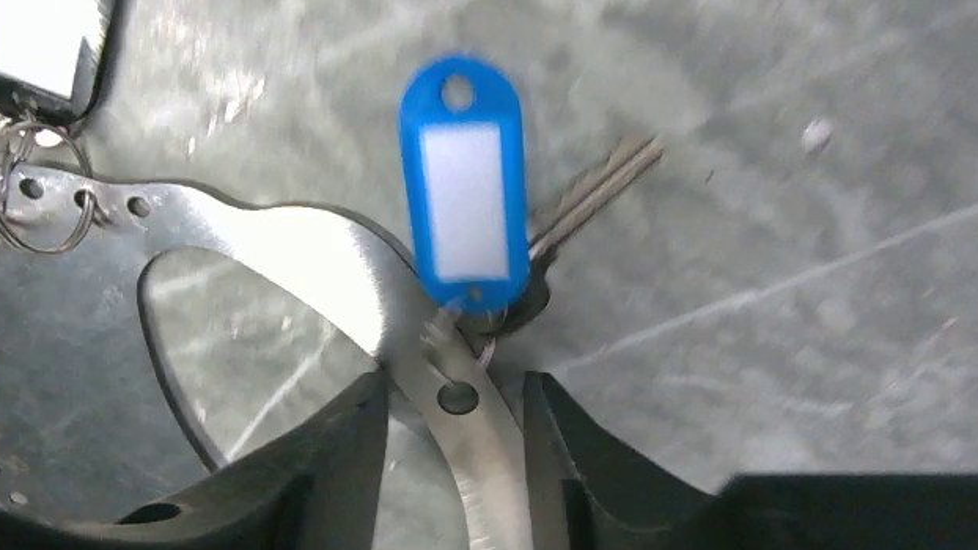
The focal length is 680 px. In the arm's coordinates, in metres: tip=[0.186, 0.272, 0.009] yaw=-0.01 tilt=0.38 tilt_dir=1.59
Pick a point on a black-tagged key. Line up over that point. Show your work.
Black-tagged key: at (38, 3)
Spot straight below the gripper: (456, 378)
Gap right in the image ≈ -0.069 m
Gap up in the image ≈ 0.077 m
Image right, in the arm's axes = (cos(yaw), sin(yaw)) = (cos(-0.01), sin(-0.01)) = (1.000, -0.010)
Image up, in the arm's axes = (-sin(yaw), cos(yaw)) = (0.010, 1.000)
Move = gap right × image right + gap up × image up = -0.069 × (1.000, -0.010) + 0.077 × (0.010, 1.000) = (-0.068, 0.078) m
New position = tip + move = (0.186, 0.272) + (-0.068, 0.078) = (0.118, 0.350) m
Length of the move = √((-0.068)² + 0.078²) = 0.103 m
Lined up to begin with (within 0.02 m)? 0.103 ≥ 0.02, so no
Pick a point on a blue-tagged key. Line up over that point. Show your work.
Blue-tagged key: at (464, 192)
Spot straight below the gripper: (456, 378)
Gap right in the image ≈ 0.003 m
Gap up in the image ≈ 0.046 m
Image right, in the arm's axes = (cos(yaw), sin(yaw)) = (cos(-0.01), sin(-0.01)) = (1.000, -0.010)
Image up, in the arm's axes = (-sin(yaw), cos(yaw)) = (0.010, 1.000)
Move = gap right × image right + gap up × image up = 0.003 × (1.000, -0.010) + 0.046 × (0.010, 1.000) = (0.003, 0.046) m
New position = tip + move = (0.186, 0.272) + (0.003, 0.046) = (0.189, 0.318) m
Length of the move = √(0.003² + 0.046²) = 0.046 m
Lined up to begin with (within 0.02 m)? 0.046 ≥ 0.02, so no
